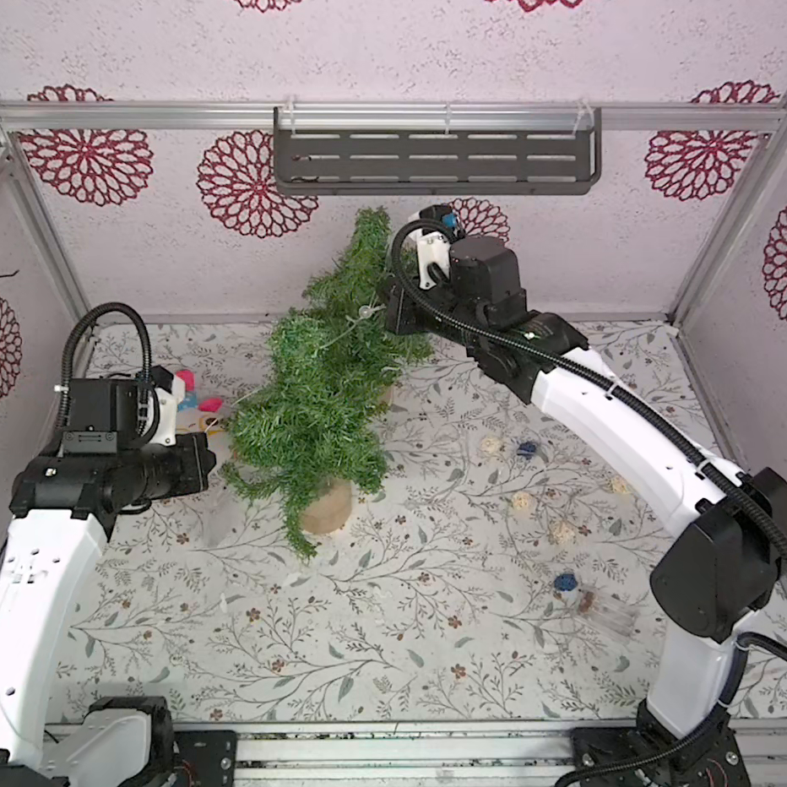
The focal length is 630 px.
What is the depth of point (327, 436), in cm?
73.1
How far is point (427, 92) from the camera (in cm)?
93.5
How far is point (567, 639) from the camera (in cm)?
85.3
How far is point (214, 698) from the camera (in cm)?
80.8
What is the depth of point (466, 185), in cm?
95.1
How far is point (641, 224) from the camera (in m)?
1.128
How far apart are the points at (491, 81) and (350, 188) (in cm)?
25.9
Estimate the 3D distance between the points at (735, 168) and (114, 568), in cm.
117.0
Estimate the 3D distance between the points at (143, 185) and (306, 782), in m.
0.909
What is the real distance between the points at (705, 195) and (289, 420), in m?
0.842
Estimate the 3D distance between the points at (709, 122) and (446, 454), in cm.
65.4
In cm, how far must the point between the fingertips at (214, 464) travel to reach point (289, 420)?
11.8
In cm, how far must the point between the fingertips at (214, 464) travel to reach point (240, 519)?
21.0
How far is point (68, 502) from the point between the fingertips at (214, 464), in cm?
27.3
